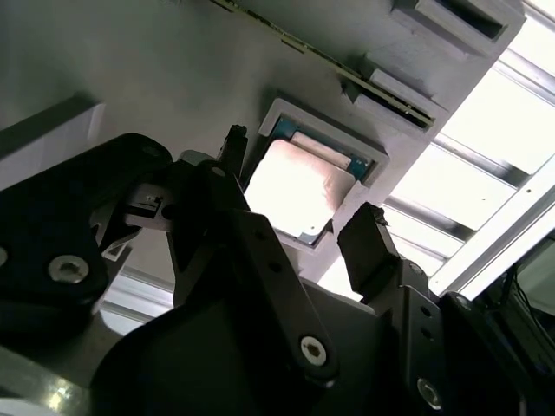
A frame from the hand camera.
From the viewpoint of this photo, the surface at (x=465, y=208) is 19 cm away.
The distance of the surface at (x=76, y=261) from the surface at (x=89, y=25) is about 12 cm.
The z-distance from the camera to the surface at (x=76, y=261) is 6 cm.
Subtracting the depth of the surface at (x=267, y=121) from that of the surface at (x=530, y=272) gives 96 cm.
The actual distance between the surface at (x=465, y=208) and the surface at (x=512, y=113) is close to 5 cm.
Comparing the surface at (x=89, y=25) and the surface at (x=450, y=120), the more distant object is the surface at (x=450, y=120).
